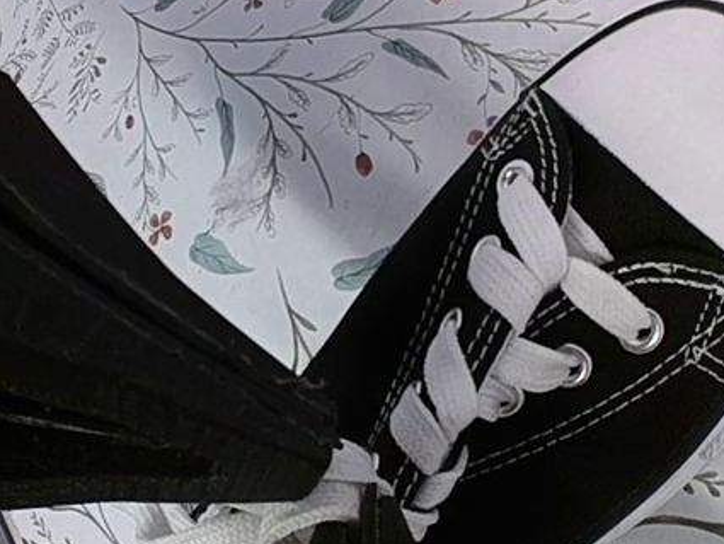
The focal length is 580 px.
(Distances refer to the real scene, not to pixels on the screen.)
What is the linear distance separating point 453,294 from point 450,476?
0.04 meters

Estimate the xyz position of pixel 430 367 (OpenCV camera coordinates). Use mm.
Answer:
(13, 18, 110)

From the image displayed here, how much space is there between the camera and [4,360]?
0.183ft

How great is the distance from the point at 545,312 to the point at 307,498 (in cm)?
5.8

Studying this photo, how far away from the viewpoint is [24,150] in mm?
69

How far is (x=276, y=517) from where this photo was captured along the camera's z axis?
97 mm

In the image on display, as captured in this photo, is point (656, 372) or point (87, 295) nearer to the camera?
point (87, 295)

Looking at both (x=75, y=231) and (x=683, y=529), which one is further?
(x=683, y=529)

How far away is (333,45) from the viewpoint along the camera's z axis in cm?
19.9

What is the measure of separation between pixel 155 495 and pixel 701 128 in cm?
12.0

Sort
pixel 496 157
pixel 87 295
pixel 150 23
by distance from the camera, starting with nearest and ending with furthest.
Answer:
pixel 87 295
pixel 496 157
pixel 150 23

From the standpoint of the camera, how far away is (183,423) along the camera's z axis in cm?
6.9

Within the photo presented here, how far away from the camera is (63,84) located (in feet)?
0.94

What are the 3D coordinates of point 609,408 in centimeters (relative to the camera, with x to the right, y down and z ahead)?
(5.0, 2.9, 11.0)

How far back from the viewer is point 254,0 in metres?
0.23

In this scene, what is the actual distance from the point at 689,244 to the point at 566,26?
9.0cm

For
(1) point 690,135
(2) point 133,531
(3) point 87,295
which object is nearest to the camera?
(3) point 87,295

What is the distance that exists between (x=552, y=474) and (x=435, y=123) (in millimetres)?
108

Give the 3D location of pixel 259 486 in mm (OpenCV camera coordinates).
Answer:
(-15, 32, 82)

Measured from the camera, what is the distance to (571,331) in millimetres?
113

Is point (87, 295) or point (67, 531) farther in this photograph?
point (67, 531)

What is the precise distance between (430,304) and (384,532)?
5.7 centimetres

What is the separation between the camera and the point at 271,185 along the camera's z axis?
7.79 inches
